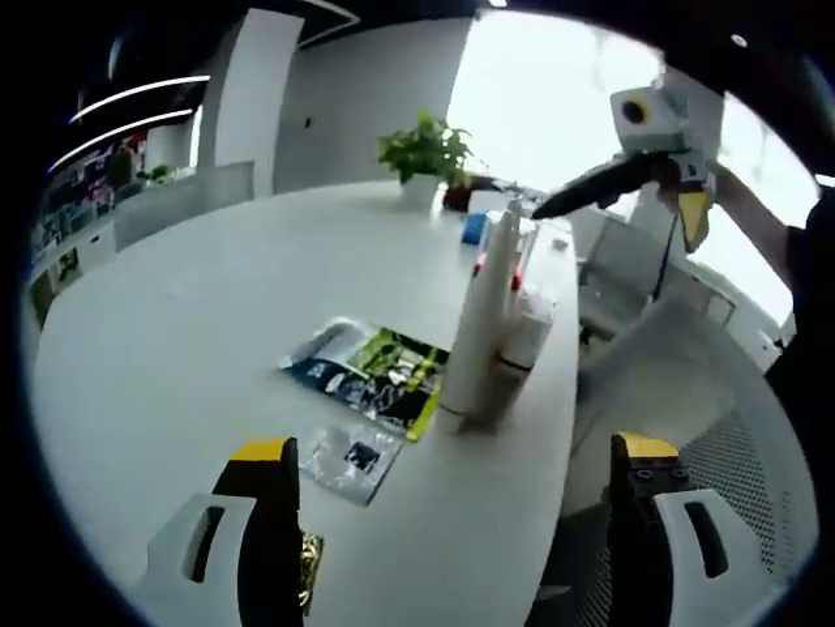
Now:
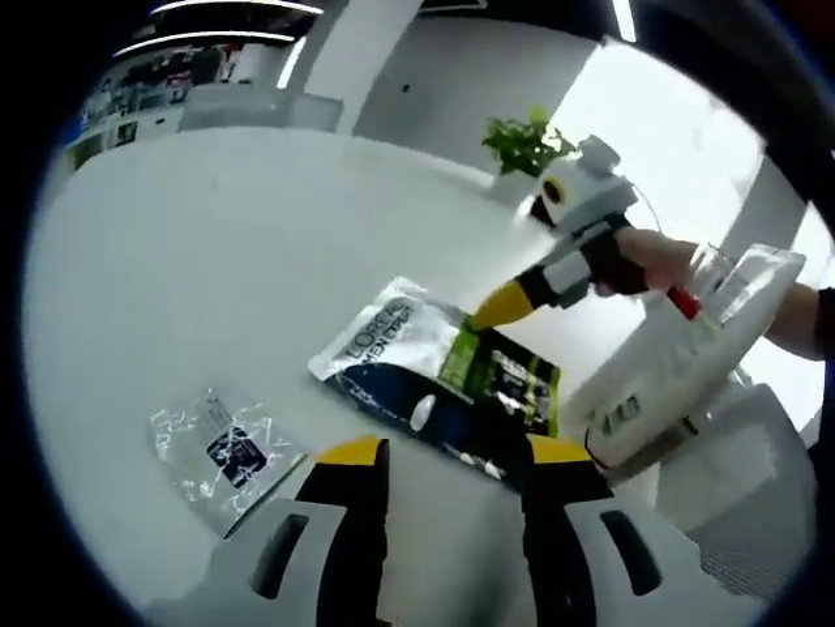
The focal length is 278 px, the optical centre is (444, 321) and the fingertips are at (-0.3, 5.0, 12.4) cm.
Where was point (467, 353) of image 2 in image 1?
[375, 350]
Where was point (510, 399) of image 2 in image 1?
[399, 375]
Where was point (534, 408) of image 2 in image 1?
[419, 380]
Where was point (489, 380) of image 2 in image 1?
[386, 364]
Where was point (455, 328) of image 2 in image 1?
[370, 336]
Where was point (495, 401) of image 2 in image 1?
[385, 376]
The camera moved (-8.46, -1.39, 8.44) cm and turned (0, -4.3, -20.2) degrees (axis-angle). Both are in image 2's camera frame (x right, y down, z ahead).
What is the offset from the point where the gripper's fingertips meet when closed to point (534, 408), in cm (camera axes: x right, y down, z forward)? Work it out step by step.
Match in image 1: (419, 380)
Lens distortion: too large to triangulate
Depth by eye ≈ 17.5 cm
Right of the camera ≈ 6.1 cm
Down from the camera ≈ 5.9 cm
From the fingertips = (right, down, depth) − fingertips = (6.1, 5.9, 17.5) − (-0.3, 5.0, 12.4) = (6.4, 0.9, 5.1) cm
Would closing now pinch that exact spot? no
